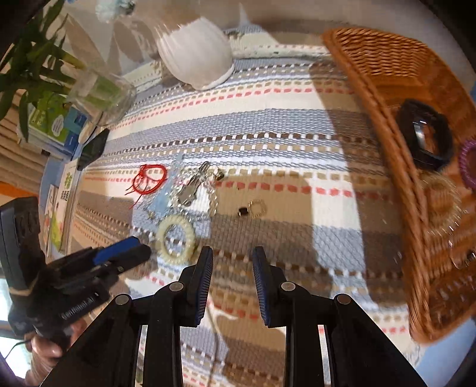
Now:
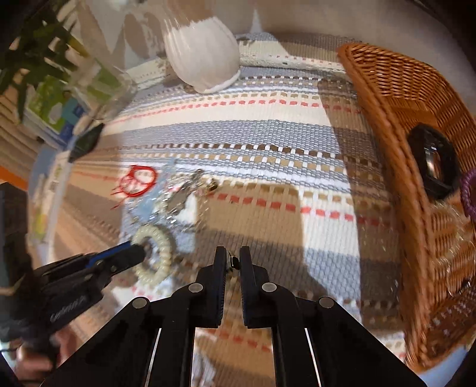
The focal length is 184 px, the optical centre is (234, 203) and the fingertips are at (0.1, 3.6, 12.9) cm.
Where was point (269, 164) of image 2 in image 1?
[269, 150]
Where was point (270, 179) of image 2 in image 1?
[271, 164]
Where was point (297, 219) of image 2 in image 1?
[299, 199]
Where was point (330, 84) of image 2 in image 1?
[322, 68]
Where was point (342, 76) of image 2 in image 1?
[332, 60]
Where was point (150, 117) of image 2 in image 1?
[153, 117]
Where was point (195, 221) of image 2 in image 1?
[207, 210]
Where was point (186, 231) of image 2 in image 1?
[199, 219]
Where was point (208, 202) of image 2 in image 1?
[216, 191]
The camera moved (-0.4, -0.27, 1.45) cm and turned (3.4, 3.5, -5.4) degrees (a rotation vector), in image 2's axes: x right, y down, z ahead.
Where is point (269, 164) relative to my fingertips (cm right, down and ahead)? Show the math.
Same point in image 1: (269, 150)
Lens distortion: small
Without the rotation = (269, 150) rotated by (-3.4, -3.5, 5.4) degrees = (261, 165)
Shift in x = 261 − 269 = -8 px, too small to triangulate
Depth ≈ 16.6 cm
Right of the camera = (x − centre x) × depth ÷ focal length = (269 − 234) × 16.6 ÷ 184 = 3.2 cm
Down from the camera = (y − centre y) × depth ÷ focal length = (164 − 203) × 16.6 ÷ 184 = -3.5 cm
Offset = (right, down, depth) − fingertips = (3.2, -3.5, 16.6) − (0.1, 3.6, 12.9) = (3.1, -7.1, 3.7) cm
Is that point where the fingertips would close? no
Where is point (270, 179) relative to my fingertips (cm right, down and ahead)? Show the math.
Same point in image 1: (271, 164)
Lens distortion: small
Without the rotation = (271, 164) rotated by (-3.4, -3.5, 5.4) degrees = (262, 179)
Shift in x = 262 − 270 = -8 px, too small to triangulate
Depth ≈ 16.2 cm
Right of the camera = (x − centre x) × depth ÷ focal length = (270 − 234) × 16.2 ÷ 184 = 3.2 cm
Down from the camera = (y − centre y) × depth ÷ focal length = (179 − 203) × 16.2 ÷ 184 = -2.1 cm
Offset = (right, down, depth) − fingertips = (3.2, -2.1, 16.2) − (0.1, 3.6, 12.9) = (3.1, -5.7, 3.3) cm
Is that point where the fingertips would close? no
